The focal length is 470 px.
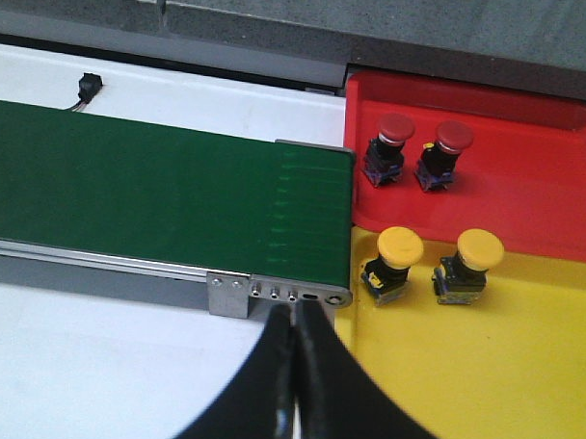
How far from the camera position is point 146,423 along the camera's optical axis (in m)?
0.359

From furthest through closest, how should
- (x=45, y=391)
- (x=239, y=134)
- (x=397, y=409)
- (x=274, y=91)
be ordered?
1. (x=274, y=91)
2. (x=239, y=134)
3. (x=45, y=391)
4. (x=397, y=409)

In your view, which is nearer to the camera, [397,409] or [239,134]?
[397,409]

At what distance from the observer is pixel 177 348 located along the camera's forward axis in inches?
15.59

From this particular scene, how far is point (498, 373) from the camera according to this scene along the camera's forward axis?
0.408 m

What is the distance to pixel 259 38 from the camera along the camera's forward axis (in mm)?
556

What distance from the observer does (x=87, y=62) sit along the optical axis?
0.605m

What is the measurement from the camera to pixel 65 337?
0.392 metres

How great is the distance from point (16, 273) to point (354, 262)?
30.2 centimetres

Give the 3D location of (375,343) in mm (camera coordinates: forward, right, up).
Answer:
(413, 71, -107)

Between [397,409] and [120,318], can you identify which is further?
[120,318]

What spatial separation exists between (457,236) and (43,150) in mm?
384

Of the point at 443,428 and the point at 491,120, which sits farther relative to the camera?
the point at 491,120

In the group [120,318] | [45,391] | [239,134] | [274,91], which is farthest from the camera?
[274,91]

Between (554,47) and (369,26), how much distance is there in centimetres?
22.1

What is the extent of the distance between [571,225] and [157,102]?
48.9 centimetres

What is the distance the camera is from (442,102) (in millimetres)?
603

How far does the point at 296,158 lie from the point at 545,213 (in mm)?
286

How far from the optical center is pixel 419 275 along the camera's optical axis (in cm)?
46.0

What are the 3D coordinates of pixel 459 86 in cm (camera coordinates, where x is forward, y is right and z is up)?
(58.6, 20.5, 16.5)

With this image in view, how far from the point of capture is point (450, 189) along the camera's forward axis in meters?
0.532

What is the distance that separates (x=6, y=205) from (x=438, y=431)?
0.383 m

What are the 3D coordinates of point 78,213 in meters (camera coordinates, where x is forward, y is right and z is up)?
(0.383, -0.172, 0.005)
